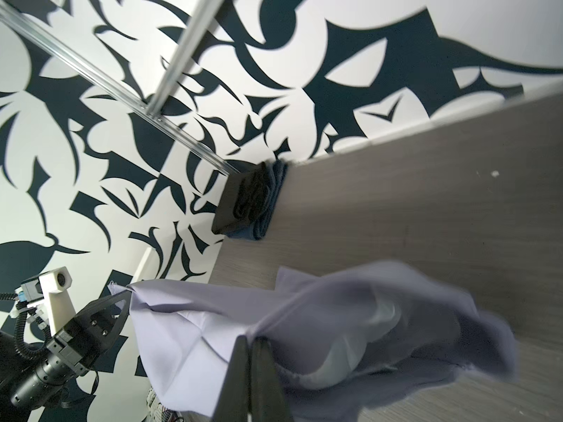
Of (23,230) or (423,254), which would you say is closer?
(423,254)

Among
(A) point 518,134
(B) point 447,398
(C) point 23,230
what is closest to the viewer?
(B) point 447,398

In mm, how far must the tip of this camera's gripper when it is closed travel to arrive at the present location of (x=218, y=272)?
781

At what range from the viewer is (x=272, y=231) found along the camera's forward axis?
2.282 feet

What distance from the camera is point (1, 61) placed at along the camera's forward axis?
51.4cm

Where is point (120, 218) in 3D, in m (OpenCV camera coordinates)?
(-0.502, 0.021, 0.684)

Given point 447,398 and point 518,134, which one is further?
point 518,134

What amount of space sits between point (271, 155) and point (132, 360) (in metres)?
0.758

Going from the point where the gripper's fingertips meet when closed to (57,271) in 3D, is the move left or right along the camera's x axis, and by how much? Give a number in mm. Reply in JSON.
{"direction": "left", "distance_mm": 311}

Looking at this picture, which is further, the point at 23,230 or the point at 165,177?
the point at 165,177

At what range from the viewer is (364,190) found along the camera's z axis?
0.522 metres

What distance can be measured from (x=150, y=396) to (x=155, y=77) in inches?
34.94

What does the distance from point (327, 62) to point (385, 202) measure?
0.886 feet

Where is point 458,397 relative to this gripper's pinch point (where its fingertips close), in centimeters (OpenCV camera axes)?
(21.3, 15.1, 20.3)

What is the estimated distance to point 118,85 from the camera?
0.669 metres

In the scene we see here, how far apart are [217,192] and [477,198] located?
75.8 cm

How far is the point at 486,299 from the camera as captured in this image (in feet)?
1.046

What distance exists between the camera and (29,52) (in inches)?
21.55

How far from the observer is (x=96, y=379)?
2.060 ft

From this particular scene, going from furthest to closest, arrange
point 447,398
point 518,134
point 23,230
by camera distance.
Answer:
point 23,230 > point 518,134 > point 447,398

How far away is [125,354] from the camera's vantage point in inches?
26.89

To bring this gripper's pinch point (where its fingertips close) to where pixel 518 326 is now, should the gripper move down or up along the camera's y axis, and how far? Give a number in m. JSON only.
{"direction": "down", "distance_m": 0.067}

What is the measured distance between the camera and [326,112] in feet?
1.864

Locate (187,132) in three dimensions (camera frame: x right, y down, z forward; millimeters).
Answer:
(-336, -259, 807)

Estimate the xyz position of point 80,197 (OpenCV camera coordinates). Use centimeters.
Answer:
(-57.6, -3.6, 61.7)

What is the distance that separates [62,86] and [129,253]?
47.6 centimetres
